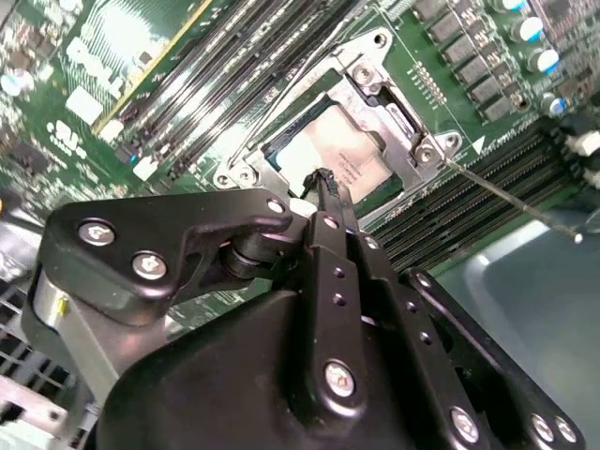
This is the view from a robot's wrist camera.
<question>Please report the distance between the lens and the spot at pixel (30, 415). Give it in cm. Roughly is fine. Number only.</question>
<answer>16</answer>
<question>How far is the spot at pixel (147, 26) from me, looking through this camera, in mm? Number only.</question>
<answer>152</answer>
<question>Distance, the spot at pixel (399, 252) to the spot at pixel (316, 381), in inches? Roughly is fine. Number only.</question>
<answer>6</answer>
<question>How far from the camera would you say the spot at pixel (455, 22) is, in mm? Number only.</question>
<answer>141</answer>
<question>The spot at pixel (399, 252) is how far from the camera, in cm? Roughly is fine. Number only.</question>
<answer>20</answer>
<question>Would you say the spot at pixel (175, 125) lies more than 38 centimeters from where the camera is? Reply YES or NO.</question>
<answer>NO</answer>
